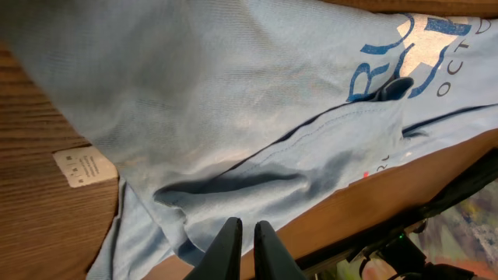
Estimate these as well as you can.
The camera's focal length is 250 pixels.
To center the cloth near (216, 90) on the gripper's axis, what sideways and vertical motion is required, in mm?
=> 17 mm to the left / 37 mm up
